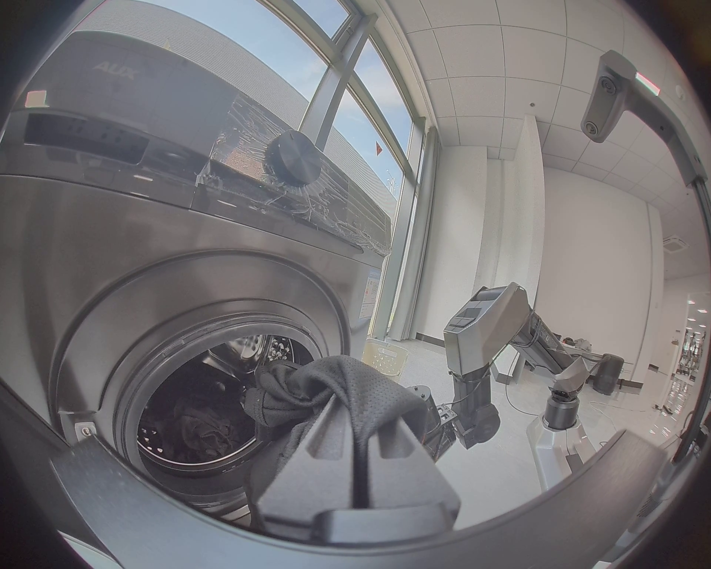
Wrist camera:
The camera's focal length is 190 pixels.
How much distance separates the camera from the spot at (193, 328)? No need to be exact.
14 cm
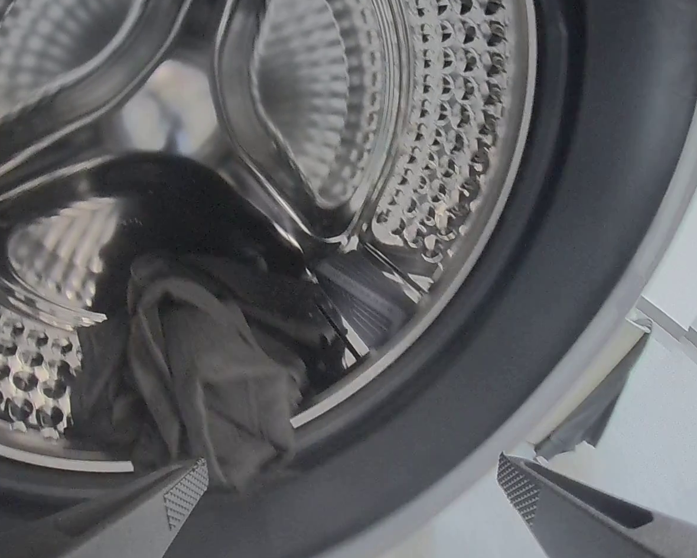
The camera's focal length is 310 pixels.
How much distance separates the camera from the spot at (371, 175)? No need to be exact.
37 cm
